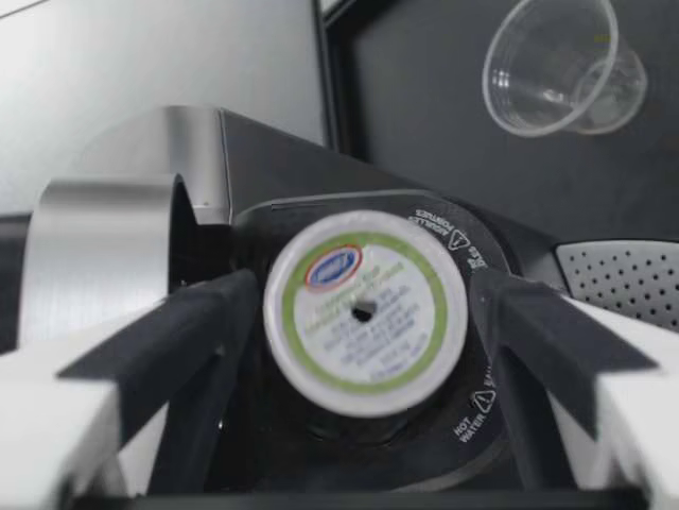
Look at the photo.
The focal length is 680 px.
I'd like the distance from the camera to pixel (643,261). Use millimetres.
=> Estimated at 366 millimetres.
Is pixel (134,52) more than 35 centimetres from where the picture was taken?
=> yes
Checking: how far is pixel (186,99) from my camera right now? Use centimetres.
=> It's about 57.4 centimetres away.
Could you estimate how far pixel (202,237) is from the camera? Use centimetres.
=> 23.0 centimetres from the camera.
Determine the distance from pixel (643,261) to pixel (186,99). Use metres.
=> My estimate is 0.390 metres.
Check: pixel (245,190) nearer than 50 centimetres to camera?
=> yes
